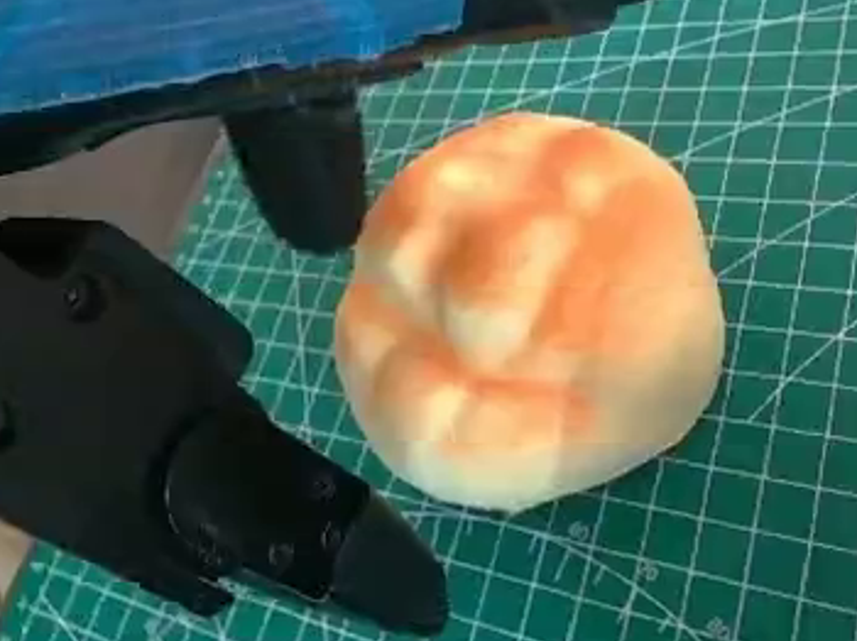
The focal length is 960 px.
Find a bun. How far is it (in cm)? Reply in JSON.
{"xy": [527, 309], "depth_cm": 16.5}
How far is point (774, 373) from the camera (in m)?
0.18
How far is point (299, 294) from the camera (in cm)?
24.9
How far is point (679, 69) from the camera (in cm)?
23.1
